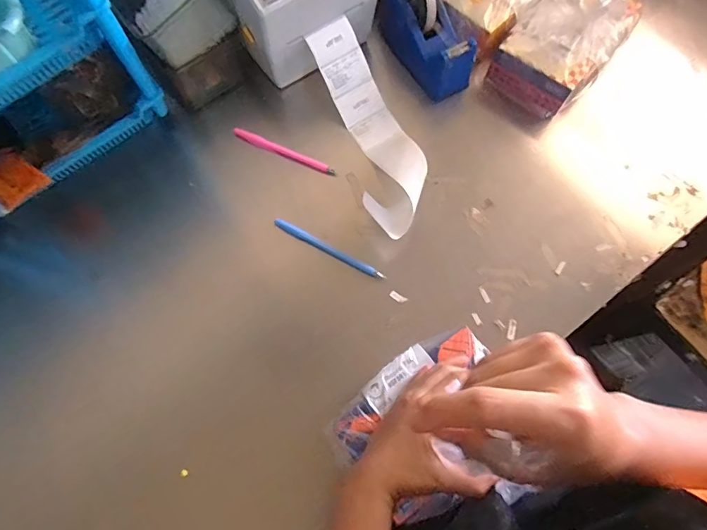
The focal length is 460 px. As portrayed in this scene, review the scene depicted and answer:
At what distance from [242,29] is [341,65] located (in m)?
0.134

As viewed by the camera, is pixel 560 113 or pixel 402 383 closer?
pixel 402 383

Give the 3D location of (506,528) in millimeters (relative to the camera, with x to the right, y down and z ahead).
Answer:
(109, 189, 331)

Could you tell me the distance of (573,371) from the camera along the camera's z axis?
0.739ft

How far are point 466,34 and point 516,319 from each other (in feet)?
1.290

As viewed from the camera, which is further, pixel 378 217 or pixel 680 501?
pixel 378 217

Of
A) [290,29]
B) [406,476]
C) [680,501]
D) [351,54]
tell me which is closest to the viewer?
[680,501]

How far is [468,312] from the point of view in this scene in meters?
0.555

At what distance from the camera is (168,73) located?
2.039 ft

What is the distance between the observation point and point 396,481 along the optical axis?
0.383 m

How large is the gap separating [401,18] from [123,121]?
1.305 ft

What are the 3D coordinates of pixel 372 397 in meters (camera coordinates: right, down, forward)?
(0.019, 0.136, 0.468)

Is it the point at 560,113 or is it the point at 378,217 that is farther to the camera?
the point at 560,113

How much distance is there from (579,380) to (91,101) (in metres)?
0.658

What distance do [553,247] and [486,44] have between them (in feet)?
0.961

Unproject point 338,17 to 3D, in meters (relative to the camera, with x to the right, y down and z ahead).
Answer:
(-0.020, -0.318, 0.587)

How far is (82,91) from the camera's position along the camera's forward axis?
0.594 metres

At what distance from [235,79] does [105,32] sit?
0.199 m

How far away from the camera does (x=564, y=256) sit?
57.9cm

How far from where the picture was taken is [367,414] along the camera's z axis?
462mm

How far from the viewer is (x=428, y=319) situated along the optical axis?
21.76 inches

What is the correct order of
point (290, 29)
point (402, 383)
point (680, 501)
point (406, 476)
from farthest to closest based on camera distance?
point (290, 29), point (402, 383), point (406, 476), point (680, 501)

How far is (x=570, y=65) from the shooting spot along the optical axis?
59.8 cm
